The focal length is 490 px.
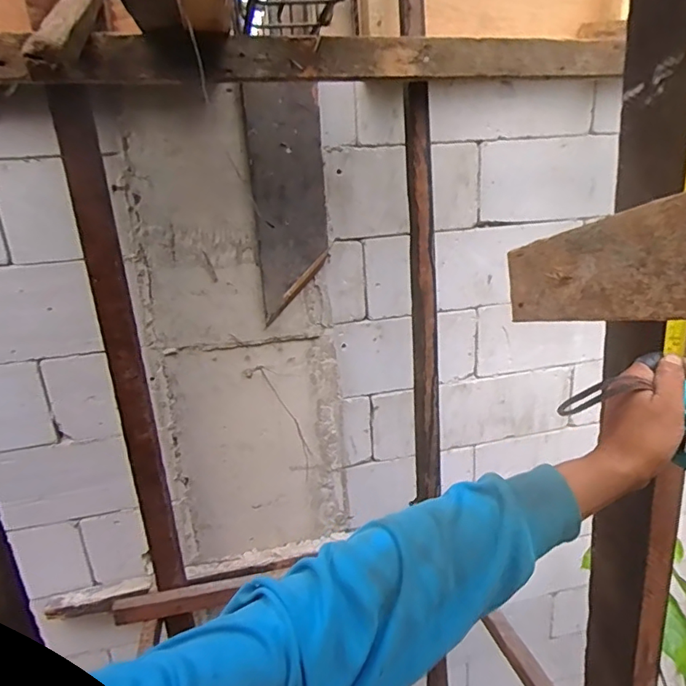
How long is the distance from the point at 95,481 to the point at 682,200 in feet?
3.906

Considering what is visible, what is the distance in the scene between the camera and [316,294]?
1.148 m

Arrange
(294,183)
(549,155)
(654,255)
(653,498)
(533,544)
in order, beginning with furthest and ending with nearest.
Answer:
1. (549,155)
2. (294,183)
3. (653,498)
4. (533,544)
5. (654,255)

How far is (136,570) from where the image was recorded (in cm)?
117.2

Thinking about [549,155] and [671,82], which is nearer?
[671,82]

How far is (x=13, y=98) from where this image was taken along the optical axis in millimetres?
838

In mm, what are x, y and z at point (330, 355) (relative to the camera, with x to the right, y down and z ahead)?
(-31, 31, 1197)

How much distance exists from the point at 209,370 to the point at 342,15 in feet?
2.709

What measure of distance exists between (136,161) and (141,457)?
57.6 centimetres

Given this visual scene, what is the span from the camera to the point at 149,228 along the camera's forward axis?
0.997 m

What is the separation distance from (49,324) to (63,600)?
0.629 meters

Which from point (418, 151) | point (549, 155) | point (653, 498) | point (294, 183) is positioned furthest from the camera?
point (549, 155)

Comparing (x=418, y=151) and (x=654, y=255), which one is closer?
(x=654, y=255)

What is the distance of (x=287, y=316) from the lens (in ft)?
3.714

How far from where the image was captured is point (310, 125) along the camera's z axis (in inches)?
40.37

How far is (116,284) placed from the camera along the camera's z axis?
0.873 m

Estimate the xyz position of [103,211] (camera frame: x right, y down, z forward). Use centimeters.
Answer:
(-40.7, -22.3, 83.6)

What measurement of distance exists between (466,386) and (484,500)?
94.5cm

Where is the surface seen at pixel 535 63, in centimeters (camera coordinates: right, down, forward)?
(35.3, -51.2, 90.1)

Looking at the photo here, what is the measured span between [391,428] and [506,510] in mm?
913

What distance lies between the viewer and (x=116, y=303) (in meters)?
0.874

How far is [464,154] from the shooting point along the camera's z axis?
113.8 centimetres

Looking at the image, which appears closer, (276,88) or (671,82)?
(671,82)
